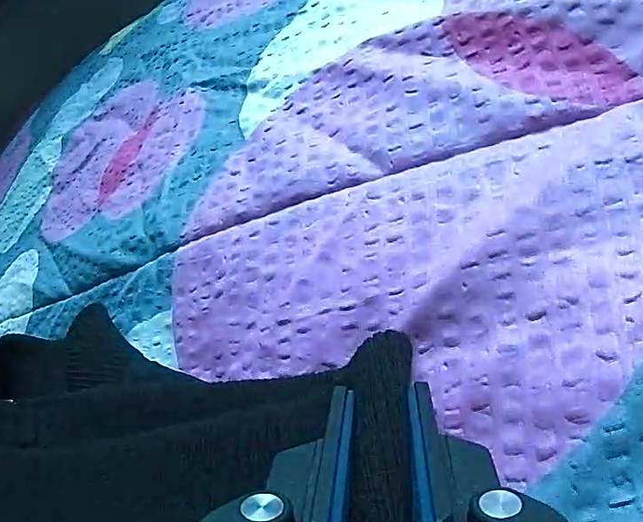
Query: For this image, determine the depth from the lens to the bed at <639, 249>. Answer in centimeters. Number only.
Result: 9.9
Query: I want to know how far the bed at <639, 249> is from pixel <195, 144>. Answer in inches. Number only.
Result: 7.2
